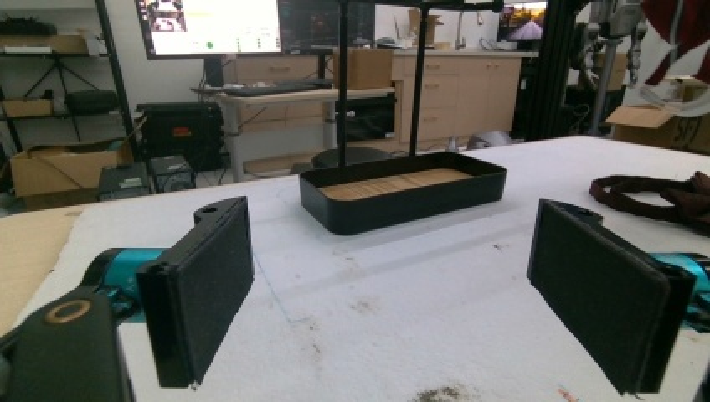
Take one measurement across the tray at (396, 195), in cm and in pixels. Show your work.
True span ~ 19.9 cm
Opposite edges: (304, 206), (504, 177)
Span in the image = sqrt((504 - 304)**2 + (206 - 177)**2) = 202 px
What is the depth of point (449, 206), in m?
0.340
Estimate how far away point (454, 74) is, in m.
3.049
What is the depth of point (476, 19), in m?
3.324
